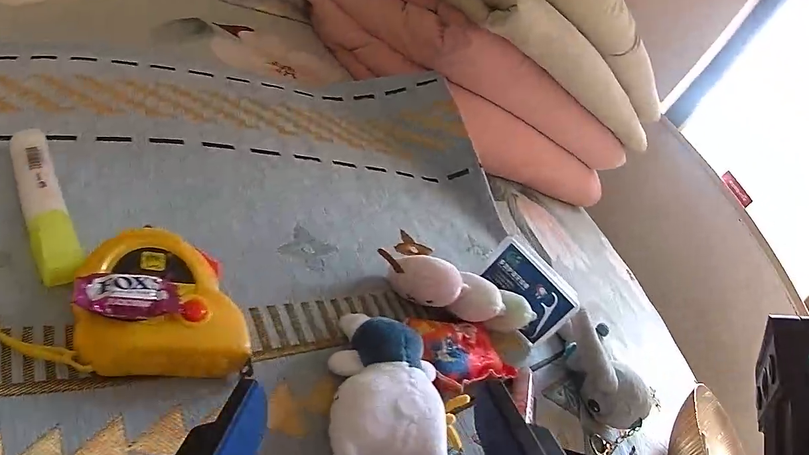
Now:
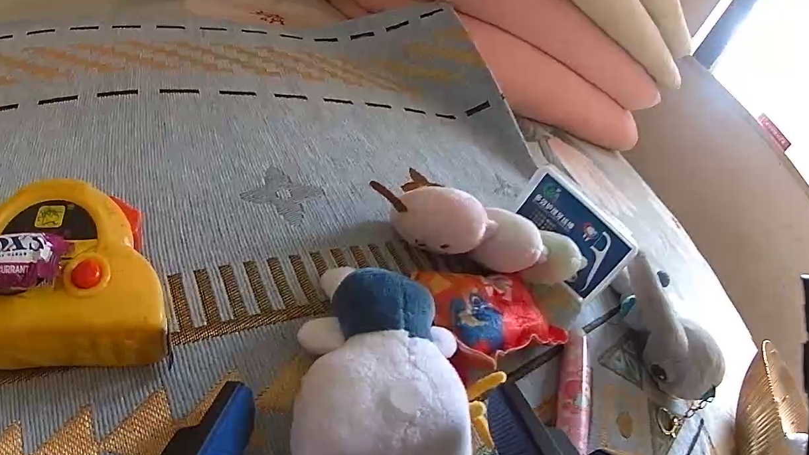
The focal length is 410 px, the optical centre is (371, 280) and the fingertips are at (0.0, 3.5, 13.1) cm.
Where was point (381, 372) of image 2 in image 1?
[392, 388]
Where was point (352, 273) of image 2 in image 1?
[368, 320]
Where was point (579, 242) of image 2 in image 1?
[532, 299]
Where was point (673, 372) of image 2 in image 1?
[604, 405]
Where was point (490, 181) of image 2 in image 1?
[463, 241]
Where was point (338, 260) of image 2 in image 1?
[350, 306]
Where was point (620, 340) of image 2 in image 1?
[561, 378]
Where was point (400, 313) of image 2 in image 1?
[402, 350]
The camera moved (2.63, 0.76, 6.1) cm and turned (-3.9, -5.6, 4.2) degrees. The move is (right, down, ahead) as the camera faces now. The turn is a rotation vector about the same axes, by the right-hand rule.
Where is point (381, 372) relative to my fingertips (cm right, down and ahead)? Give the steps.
Match in image 1: (392, 388)
Lens distortion: small
Without the rotation = (392, 388) rotated by (3.9, 5.6, -4.2) degrees = (439, 356)
Shift in x = 439 - 381 = 58 px
Pixels from centre = 439 - 371 = 68 px
Depth = (focal length × move right - pixels from centre × move ahead) / shift = (410 × 2.63 - 68 × 6.1) / 58 = (1078.3 - 414.8) / 58 = 663.5 / 58 = 11.4 cm
Right of the camera = (x - centre x) × depth / focal length = (381 - 371) × 11.4 / 410 = 0.3 cm
Down from the camera = (y - centre y) × depth / focal length = (372 - 280) × 11.4 / 410 = 2.6 cm
Offset = (right, down, depth) - fingertips = (0.3, 2.6, 11.4) - (0.0, 3.5, 13.1) = (0.3, -0.9, -1.7) cm
Between the fingers? maybe
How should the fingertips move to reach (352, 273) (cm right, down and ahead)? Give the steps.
Match in image 1: (368, 320)
Lens distortion: small
Without the rotation = (368, 320) rotated by (3.9, 5.6, -4.2) degrees = (410, 291)
Shift in x = 410 - 352 = 58 px
Pixels from centre = 410 - 371 = 39 px
Depth = (focal length × move right - pixels from centre × move ahead) / shift = (410 × 2.63 - 39 × 6.1) / 58 = (1078.3 - 237.9) / 58 = 840.4 / 58 = 14.5 cm
Right of the camera = (x - centre x) × depth / focal length = (352 - 371) × 14.5 / 410 = -0.7 cm
Down from the camera = (y - centre y) × depth / focal length = (273 - 280) × 14.5 / 410 = -0.2 cm
Offset = (right, down, depth) - fingertips = (-0.7, -0.2, 14.5) - (0.0, 3.5, 13.1) = (-0.7, -3.7, 1.4) cm
Between the fingers? no
